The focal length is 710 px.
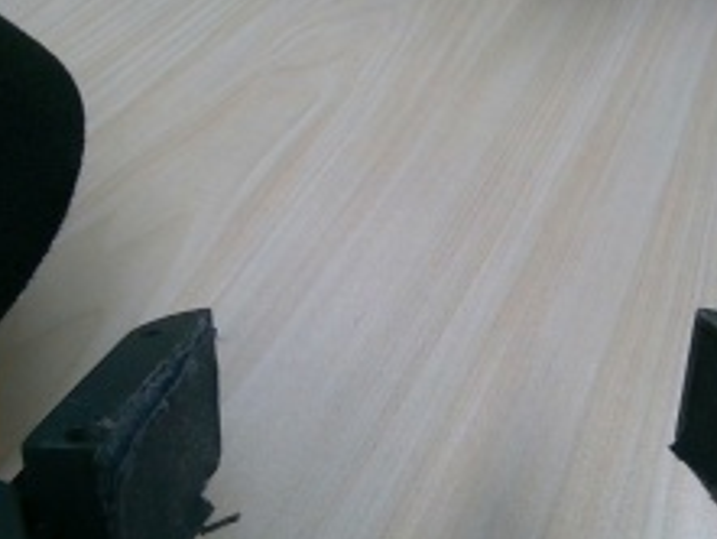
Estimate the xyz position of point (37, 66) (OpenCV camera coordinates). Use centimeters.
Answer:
(-5.8, -3.7, 13.3)

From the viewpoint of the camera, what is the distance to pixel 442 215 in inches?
8.68

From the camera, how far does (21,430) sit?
176 millimetres

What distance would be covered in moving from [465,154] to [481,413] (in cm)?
9.9

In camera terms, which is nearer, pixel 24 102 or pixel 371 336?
pixel 24 102

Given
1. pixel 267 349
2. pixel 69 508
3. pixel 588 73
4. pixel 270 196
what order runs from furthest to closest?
pixel 588 73 → pixel 270 196 → pixel 267 349 → pixel 69 508

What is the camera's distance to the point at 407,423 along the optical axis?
174 millimetres

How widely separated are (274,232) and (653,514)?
0.430 feet

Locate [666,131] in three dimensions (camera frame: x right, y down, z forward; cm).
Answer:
(10.8, -4.8, 24.5)

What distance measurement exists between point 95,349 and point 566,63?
0.653 ft

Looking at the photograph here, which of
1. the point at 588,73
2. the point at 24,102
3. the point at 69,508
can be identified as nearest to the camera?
the point at 69,508

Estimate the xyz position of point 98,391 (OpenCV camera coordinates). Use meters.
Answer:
(-0.027, 0.013, 0.075)

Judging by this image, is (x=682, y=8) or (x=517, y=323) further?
(x=682, y=8)

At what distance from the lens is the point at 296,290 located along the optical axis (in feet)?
0.67

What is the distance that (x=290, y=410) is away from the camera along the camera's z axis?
178mm

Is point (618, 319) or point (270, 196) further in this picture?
point (270, 196)

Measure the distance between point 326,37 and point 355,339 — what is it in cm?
14.8

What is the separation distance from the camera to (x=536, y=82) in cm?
26.5

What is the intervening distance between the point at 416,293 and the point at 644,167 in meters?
0.09

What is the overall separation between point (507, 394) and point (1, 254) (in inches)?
4.76

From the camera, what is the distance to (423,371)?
184 mm

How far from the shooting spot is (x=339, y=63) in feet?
0.90

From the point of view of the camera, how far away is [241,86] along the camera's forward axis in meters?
0.27
